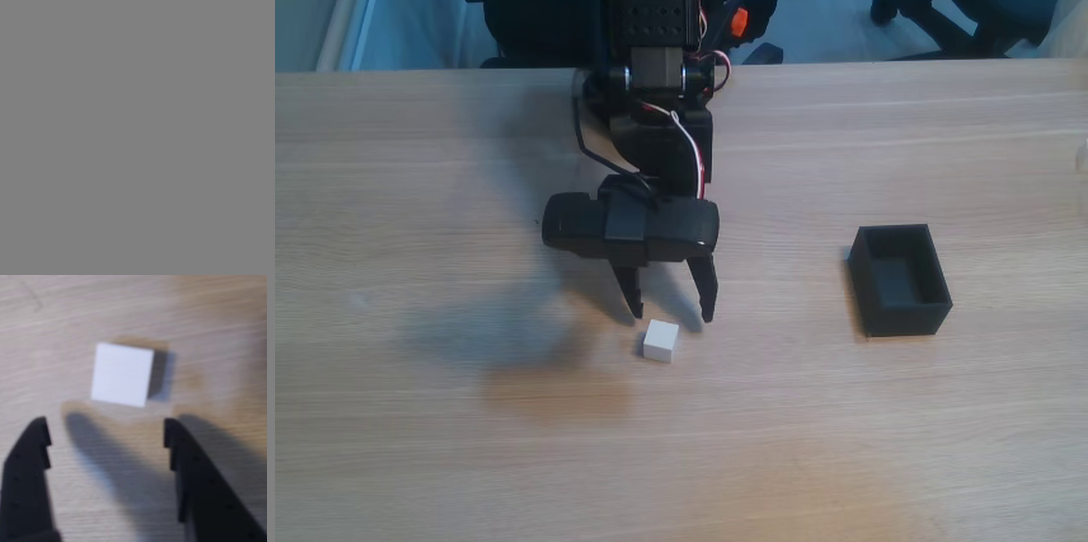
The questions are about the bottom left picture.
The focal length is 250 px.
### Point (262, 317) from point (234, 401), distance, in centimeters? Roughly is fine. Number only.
6

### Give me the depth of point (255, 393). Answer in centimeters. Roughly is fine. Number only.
15

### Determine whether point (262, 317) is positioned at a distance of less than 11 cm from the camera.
No

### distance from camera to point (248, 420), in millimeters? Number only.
147

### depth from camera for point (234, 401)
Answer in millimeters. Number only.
147

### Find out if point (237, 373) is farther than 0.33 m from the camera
No

